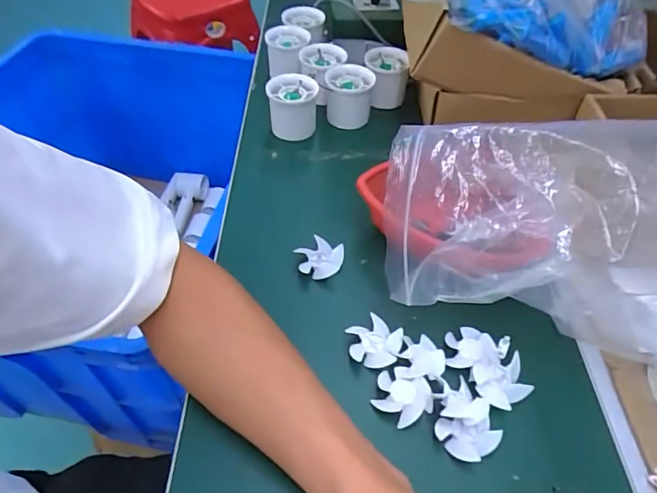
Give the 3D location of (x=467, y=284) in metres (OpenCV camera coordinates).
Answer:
(0.096, 0.026, 0.335)

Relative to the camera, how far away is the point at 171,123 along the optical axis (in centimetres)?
95.3

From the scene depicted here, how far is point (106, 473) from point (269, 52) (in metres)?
0.51

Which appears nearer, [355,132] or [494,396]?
[494,396]

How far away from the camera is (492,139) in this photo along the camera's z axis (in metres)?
0.30

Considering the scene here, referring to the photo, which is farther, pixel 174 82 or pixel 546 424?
pixel 174 82

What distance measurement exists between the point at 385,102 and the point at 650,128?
324 mm

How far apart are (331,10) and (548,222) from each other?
47.3 centimetres

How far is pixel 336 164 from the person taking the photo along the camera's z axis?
0.51m

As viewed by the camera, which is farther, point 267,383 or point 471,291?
point 471,291

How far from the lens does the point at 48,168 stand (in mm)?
259

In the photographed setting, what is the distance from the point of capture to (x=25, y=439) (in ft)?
2.41

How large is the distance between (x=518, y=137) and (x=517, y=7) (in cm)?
19.8

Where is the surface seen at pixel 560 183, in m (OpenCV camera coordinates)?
(0.142, -0.039, 0.296)

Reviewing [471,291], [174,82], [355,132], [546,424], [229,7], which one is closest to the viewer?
[471,291]

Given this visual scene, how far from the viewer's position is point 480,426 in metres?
0.33

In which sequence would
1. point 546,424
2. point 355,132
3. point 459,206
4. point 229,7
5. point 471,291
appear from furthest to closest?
point 229,7 → point 355,132 → point 546,424 → point 471,291 → point 459,206

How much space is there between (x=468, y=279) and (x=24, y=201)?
269 millimetres

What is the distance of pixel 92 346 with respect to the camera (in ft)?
1.53

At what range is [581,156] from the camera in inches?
11.29

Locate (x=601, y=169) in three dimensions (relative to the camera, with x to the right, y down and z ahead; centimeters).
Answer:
(15.9, -4.5, 28.1)

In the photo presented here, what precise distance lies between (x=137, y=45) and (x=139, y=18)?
19.24 inches

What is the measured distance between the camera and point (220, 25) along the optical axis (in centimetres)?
127.1
